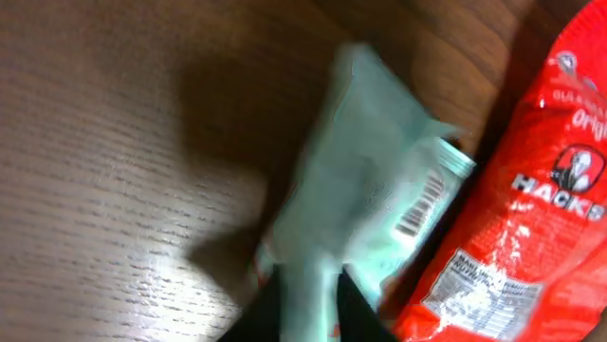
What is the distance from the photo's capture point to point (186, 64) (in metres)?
0.104

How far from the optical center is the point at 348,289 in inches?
2.97

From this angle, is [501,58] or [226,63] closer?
[226,63]

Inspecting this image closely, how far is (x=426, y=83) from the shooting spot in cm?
12.8

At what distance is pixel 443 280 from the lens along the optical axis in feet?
0.436

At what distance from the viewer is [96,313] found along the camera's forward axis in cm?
12.0

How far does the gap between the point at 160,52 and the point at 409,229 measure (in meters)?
0.109

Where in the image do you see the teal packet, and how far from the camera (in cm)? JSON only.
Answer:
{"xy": [369, 190], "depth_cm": 11.4}

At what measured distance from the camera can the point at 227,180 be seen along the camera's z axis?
119mm

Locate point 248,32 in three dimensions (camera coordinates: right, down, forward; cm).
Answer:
(-2.0, -4.8, 10.6)

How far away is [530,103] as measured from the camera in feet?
0.389

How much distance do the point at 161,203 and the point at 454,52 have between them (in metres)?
0.132

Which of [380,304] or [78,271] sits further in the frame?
[380,304]

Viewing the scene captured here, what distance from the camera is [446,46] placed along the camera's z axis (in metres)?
0.126

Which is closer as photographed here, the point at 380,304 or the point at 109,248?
the point at 109,248

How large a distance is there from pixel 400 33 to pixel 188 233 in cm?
11.4

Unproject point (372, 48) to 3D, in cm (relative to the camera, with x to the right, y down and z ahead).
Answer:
(2.5, -4.7, 11.9)

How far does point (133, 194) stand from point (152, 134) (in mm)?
23
